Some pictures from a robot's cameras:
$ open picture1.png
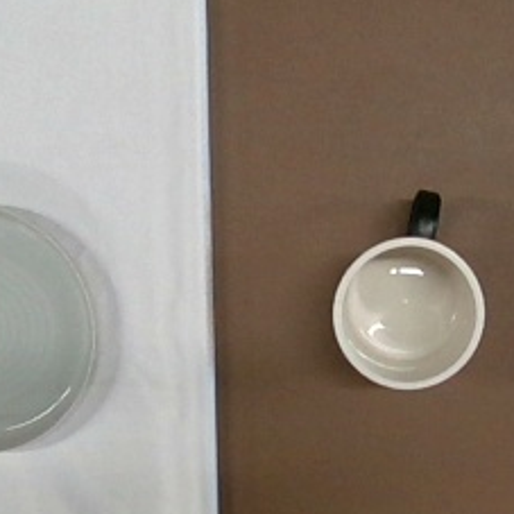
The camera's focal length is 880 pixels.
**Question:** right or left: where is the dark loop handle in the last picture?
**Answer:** right

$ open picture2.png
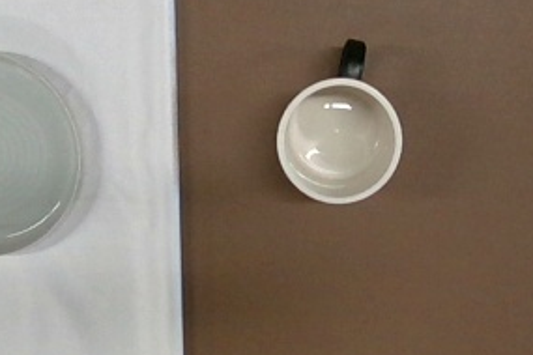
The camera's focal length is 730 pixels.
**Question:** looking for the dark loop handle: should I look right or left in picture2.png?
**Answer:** right

